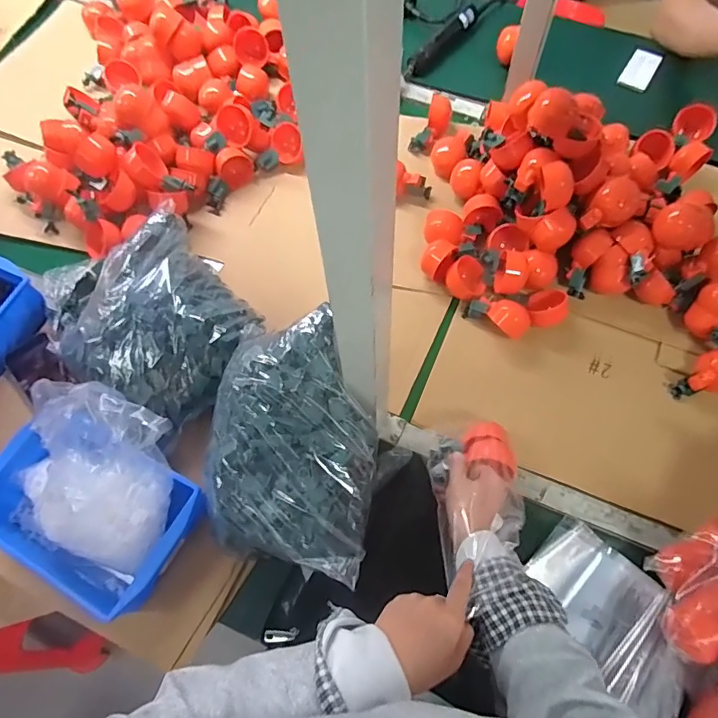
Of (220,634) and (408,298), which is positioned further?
(408,298)

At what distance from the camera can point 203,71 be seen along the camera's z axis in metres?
0.96

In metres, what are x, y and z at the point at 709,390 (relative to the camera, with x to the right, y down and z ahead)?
(0.494, 0.047, 0.673)

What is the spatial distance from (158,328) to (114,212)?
0.948ft

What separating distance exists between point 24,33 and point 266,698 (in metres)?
1.36

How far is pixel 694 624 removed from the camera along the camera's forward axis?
0.50 metres

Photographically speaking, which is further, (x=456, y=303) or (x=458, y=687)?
(x=456, y=303)

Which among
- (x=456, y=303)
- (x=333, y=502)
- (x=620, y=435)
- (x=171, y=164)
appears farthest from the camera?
(x=171, y=164)

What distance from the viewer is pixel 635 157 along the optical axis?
2.735 feet

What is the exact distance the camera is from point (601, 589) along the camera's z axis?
58.2cm

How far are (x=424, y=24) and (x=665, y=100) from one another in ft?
1.69

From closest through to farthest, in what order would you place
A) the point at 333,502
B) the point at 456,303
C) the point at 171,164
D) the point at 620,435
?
the point at 333,502 < the point at 620,435 < the point at 456,303 < the point at 171,164

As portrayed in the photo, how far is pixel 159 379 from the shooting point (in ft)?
2.12

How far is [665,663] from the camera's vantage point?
20.36 inches

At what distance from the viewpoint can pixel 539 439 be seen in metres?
0.70

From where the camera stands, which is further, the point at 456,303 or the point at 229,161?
the point at 229,161

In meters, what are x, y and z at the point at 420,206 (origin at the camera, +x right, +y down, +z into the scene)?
(0.109, -0.261, 0.873)

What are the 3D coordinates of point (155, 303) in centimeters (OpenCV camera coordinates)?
(-26.8, -6.9, 66.0)

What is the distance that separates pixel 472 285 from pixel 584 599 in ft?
1.55

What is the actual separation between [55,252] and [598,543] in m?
0.98

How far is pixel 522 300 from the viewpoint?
763mm

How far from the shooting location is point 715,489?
2.101 ft

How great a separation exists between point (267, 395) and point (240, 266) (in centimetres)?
36.9
